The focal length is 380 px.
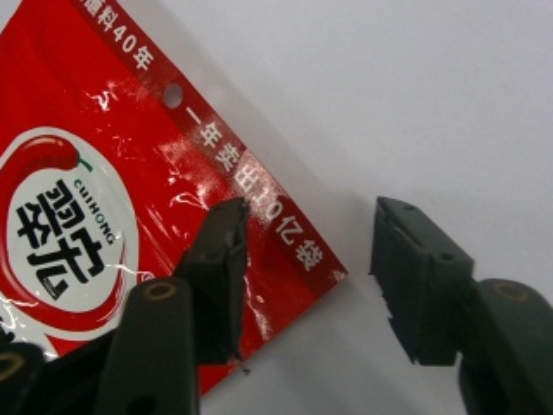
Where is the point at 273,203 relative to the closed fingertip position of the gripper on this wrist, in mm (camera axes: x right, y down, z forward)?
(-10, -8, 2)

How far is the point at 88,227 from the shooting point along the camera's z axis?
13.4 cm

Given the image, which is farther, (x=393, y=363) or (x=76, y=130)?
(x=76, y=130)

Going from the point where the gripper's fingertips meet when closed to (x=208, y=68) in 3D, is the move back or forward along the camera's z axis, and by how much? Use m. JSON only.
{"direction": "forward", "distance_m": 0.025}

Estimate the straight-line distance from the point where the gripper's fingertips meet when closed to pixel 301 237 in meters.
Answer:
0.003

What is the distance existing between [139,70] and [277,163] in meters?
0.057

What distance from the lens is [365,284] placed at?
118 millimetres

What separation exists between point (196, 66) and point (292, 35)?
0.037 m

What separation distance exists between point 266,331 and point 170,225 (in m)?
0.047

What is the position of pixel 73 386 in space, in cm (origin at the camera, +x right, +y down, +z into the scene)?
(-3.2, 2.8, 5.9)

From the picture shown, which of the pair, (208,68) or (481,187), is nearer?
(481,187)

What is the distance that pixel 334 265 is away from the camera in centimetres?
10.6

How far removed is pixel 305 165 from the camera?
0.126 meters

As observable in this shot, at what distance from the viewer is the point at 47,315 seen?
0.136 m

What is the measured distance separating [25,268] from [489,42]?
0.178m

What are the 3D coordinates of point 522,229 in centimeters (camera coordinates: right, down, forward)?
(7.2, 0.6, 10.9)

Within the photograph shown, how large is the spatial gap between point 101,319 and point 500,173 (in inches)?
5.46

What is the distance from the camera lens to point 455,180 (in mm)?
114

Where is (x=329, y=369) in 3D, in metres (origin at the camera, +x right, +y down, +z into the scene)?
(0.017, 0.051, 0.118)

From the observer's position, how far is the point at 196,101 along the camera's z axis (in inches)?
4.81

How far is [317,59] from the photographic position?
0.128 m

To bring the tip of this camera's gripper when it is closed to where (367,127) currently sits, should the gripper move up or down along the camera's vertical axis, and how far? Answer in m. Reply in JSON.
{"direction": "up", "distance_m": 0.033}

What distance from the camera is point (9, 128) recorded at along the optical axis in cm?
14.9

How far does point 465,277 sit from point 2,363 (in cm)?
7.5
